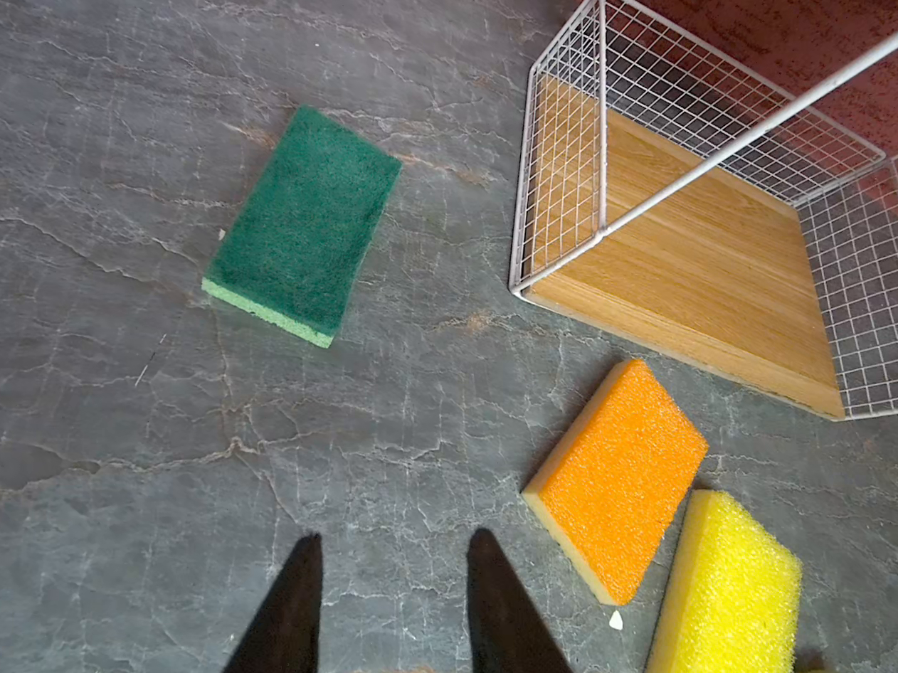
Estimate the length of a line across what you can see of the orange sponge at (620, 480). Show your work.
Actual size ~ 7.6 cm
Endpoints: (562, 438), (672, 518)
Size in pixels = sqrt((672 - 562)**2 + (518 - 438)**2) = 136 px
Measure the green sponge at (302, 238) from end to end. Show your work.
Actual size ~ 11.6 cm
Endpoints: (263, 318), (355, 134)
Size in pixels = sqrt((355 - 263)**2 + (318 - 134)**2) = 206 px
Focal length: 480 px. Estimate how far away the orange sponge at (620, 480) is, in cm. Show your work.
Distance = focal length * actual size / size in pixels = 480 * 7.6 / 136 = 26.8 cm
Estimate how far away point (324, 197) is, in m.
0.264
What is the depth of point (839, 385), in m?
0.399
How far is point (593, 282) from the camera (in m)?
0.323
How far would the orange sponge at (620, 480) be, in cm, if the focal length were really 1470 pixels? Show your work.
Distance = focal length * actual size / size in pixels = 1470 * 7.6 / 136 = 82.1 cm
